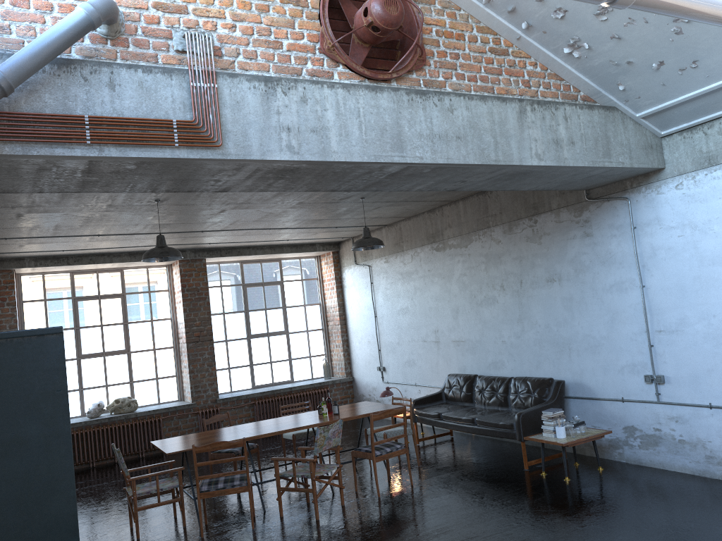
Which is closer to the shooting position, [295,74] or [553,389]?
[295,74]

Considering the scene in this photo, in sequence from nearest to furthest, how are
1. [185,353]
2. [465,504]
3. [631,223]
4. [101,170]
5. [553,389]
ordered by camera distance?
[101,170]
[465,504]
[631,223]
[553,389]
[185,353]

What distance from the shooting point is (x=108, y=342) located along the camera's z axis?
12550mm

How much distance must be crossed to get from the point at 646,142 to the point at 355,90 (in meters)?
3.62

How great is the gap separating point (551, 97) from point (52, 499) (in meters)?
5.61

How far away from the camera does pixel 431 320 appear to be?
36.8ft

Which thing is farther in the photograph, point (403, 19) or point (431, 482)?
point (431, 482)

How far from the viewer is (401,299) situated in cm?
1206

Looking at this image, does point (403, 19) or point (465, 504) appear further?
point (465, 504)

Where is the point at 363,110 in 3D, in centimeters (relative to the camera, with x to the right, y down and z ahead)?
(2, -133, 521)

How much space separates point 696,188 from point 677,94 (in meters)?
1.06

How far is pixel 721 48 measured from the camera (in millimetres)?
5583

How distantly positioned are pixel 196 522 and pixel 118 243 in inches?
215

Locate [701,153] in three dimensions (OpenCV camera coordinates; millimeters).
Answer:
(3607, -1242, 6616)

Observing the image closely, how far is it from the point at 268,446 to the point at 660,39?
8947 millimetres

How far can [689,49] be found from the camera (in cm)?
569

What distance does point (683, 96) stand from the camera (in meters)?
6.29

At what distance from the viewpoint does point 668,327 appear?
23.3 ft

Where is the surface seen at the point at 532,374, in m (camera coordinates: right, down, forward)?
(2.49, 1.51, 9.05)

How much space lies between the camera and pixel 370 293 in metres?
13.1

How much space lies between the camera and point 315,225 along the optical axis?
1142 cm

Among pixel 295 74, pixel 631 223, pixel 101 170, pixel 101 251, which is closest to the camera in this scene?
pixel 101 170

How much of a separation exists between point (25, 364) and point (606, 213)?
6.64 meters
